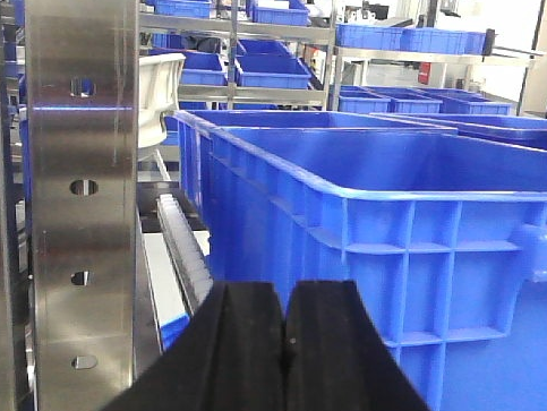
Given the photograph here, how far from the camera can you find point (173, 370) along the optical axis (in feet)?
0.271

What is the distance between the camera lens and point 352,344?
3.65 inches

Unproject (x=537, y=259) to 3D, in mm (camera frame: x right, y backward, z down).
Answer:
(139, -301, 28)

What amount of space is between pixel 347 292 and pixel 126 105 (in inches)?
6.73

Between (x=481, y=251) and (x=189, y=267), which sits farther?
(x=189, y=267)

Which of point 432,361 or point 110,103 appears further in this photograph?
point 432,361

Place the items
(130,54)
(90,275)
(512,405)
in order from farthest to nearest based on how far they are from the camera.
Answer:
(512,405) → (90,275) → (130,54)

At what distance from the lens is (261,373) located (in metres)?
0.086

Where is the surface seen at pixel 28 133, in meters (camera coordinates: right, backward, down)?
(-0.107, -0.245, -0.032)

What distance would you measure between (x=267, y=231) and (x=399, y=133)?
41.6 cm

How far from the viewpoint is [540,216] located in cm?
30.6

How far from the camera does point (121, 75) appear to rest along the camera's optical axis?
242 millimetres

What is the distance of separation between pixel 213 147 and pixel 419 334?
307mm

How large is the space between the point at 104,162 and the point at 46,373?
11.2cm

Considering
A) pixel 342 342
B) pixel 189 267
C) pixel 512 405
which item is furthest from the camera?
pixel 189 267

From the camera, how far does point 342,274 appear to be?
291 mm

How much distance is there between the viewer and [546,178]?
1.875 ft

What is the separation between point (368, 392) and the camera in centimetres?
8.0

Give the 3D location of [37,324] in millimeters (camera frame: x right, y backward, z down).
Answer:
(-111, -271, 56)

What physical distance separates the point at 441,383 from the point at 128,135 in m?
0.212

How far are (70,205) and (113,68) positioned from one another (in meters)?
0.068

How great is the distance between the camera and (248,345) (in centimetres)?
9.2
